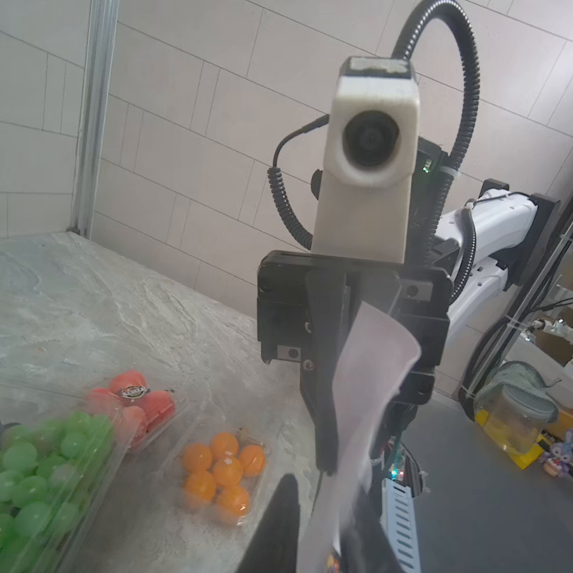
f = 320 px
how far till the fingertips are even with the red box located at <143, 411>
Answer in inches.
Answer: Around 7.7 inches forward.
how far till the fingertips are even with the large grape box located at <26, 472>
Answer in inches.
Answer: Around 3.5 inches forward.
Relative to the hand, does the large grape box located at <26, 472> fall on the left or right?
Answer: Easy: left.
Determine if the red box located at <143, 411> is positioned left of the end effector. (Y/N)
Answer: Y
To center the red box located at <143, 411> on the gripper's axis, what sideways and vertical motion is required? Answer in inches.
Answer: The sideways and vertical offset from the gripper's axis to the red box located at <143, 411> is 7.5 inches left and 6.6 inches down.
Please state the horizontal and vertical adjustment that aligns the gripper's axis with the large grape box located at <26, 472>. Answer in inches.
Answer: It's 8.2 inches left and 4.5 inches down in the gripper's frame.
